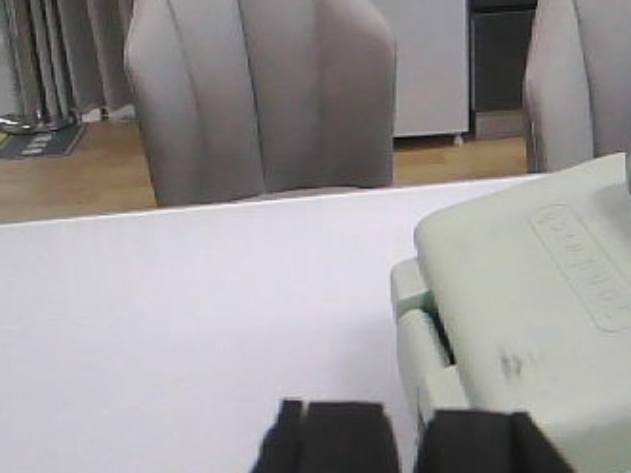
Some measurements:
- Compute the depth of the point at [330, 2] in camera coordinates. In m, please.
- ~1.73 m.
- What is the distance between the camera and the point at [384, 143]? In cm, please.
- ~176 cm.
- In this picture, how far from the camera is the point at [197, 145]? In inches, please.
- ~68 in.
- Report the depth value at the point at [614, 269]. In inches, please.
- ~19 in.
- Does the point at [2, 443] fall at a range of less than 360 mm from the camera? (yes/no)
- No.
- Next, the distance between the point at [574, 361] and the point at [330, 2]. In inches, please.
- ~55 in.
